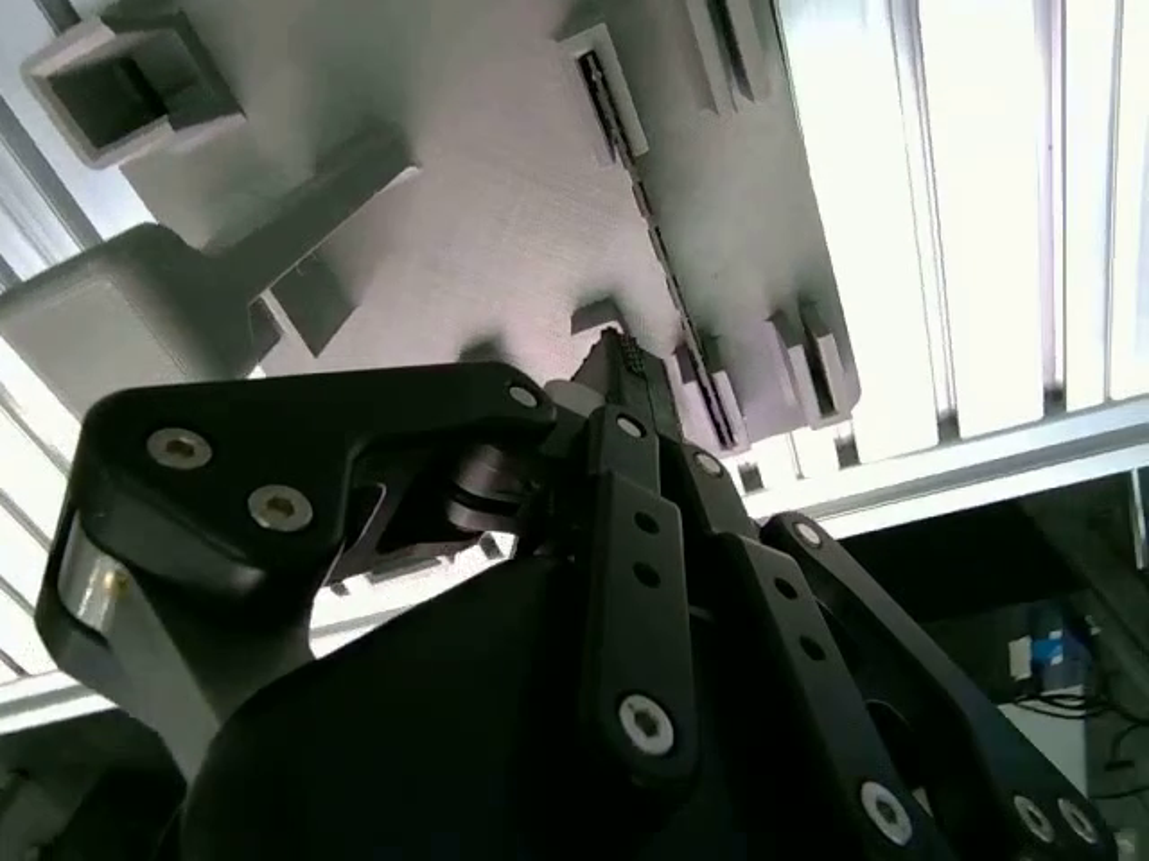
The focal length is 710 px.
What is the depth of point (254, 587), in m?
0.070
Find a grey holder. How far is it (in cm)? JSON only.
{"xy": [130, 85], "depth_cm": 20.5}
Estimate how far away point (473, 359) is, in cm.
26.2
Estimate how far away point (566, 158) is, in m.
0.224
